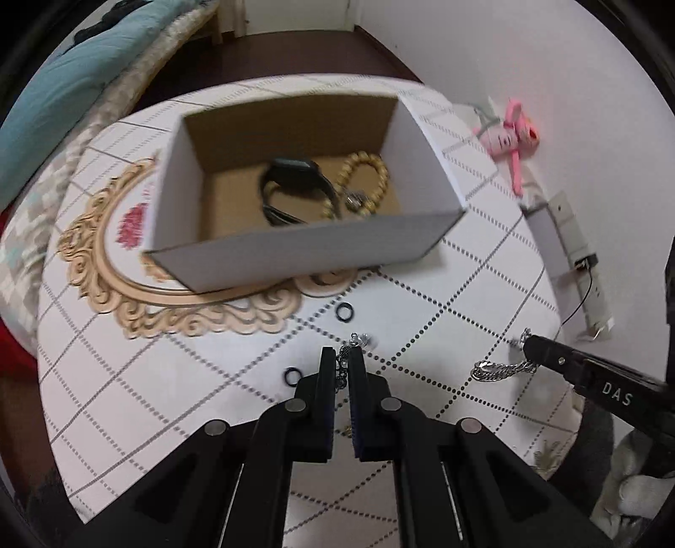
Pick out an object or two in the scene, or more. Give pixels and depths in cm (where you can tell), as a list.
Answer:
- black watch (295,181): 19.1 cm
- teal blanket (63,84)
- thin silver chain (357,339)
- gold bead bracelet (371,177)
- open white cardboard box (295,240): 13.1 cm

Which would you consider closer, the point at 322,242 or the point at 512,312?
the point at 322,242

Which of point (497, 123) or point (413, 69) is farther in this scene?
point (413, 69)

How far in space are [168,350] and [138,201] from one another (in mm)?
152

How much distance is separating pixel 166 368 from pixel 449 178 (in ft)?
0.754

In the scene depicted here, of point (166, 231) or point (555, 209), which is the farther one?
point (555, 209)

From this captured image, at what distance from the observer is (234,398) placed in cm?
15.2

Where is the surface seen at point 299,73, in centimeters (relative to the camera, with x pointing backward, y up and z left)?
(-98.8, 109.5, 20.7)

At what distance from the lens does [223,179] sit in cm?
19.9

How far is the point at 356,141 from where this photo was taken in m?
0.209

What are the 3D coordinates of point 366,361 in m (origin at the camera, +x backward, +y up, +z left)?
(-0.172, -0.051, -0.019)

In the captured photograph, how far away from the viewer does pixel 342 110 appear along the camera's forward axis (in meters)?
0.174

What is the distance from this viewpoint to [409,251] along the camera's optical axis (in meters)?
0.178

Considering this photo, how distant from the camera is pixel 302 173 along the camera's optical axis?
17.9 cm

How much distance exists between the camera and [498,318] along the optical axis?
19.5 cm

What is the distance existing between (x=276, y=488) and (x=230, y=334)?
0.139m

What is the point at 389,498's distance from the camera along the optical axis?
0.140 metres

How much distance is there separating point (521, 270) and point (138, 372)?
0.352m
